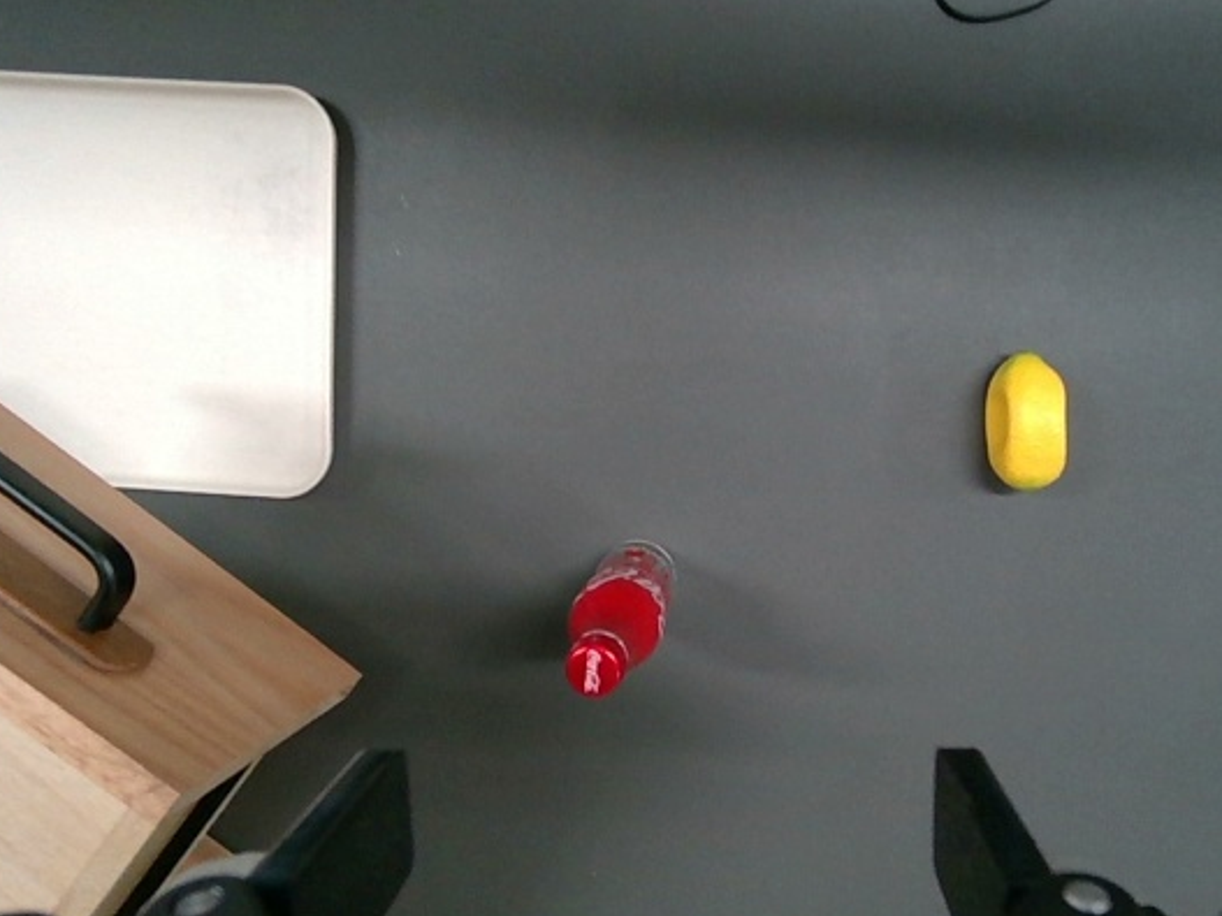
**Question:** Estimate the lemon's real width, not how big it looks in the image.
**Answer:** 0.055 m

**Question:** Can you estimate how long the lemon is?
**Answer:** 0.088 m

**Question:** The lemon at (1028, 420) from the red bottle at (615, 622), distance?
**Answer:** 0.278 m

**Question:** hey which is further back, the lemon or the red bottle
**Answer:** the lemon

